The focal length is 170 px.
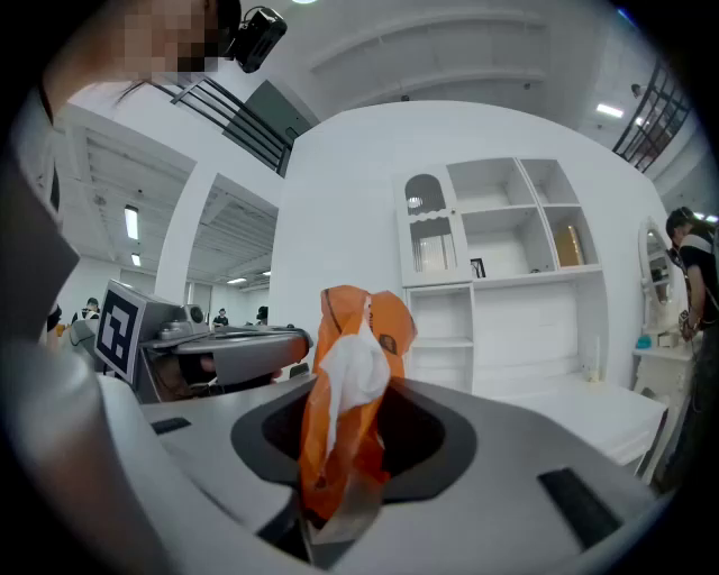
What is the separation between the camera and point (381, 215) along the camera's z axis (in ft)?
3.639

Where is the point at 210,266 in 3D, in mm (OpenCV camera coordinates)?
(-4079, -536, 3727)

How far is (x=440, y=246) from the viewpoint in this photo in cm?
68.9

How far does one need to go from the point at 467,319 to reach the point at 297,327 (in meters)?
1.186

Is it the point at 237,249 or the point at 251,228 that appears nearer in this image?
the point at 251,228

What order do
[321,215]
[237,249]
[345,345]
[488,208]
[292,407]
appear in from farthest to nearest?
[237,249] > [321,215] > [488,208] > [345,345] > [292,407]

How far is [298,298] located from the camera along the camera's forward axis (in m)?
1.344

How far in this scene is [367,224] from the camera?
3.770ft

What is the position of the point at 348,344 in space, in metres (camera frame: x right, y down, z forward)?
(-0.006, 0.031, 0.089)

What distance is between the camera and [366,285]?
3.547 feet

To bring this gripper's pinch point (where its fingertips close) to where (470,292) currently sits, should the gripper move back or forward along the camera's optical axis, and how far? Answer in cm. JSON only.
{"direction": "forward", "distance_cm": 52.2}

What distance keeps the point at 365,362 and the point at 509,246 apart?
1094 millimetres

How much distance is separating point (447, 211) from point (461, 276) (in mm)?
311

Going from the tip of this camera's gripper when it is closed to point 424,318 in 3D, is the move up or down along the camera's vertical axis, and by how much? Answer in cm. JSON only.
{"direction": "down", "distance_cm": 12.3}

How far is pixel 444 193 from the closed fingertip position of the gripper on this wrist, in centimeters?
88.5

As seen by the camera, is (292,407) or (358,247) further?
(358,247)

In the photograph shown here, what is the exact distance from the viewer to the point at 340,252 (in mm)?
1218

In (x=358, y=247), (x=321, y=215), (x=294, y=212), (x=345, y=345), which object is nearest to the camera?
(x=345, y=345)

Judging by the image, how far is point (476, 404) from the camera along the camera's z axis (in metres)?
0.055

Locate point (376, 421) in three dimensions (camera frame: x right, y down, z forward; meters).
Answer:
(0.010, 0.084, 0.088)

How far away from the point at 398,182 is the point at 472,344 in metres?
0.866

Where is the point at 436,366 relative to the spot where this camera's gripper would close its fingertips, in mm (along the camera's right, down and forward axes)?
(407, 371, 696)

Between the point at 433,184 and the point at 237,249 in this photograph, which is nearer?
the point at 433,184

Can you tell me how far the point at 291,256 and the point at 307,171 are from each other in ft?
3.383

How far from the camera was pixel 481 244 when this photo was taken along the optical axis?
32.67 inches

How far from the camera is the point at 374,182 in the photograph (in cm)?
118.2

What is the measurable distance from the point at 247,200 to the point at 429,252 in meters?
1.898
